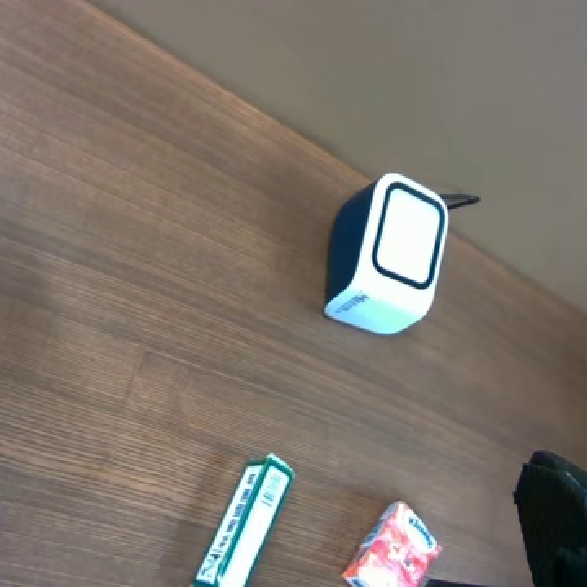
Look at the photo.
Q1. To grab the red snack bar, do I steer left or right?
A1. Right, as far as I can tell.

Q2. Estimate the vertical offset, in the tool frame, from the end-effector axis to the red snack bar.
A2. Looks like 0.285 m down.

Q3. What is the projected distance from the fingertips to the red snack bar along the approach direction?
A3. About 0.210 m.

Q4. How far off is the box at (255, 504) from the hand's fingertips?
A4. The gap is 0.280 m.

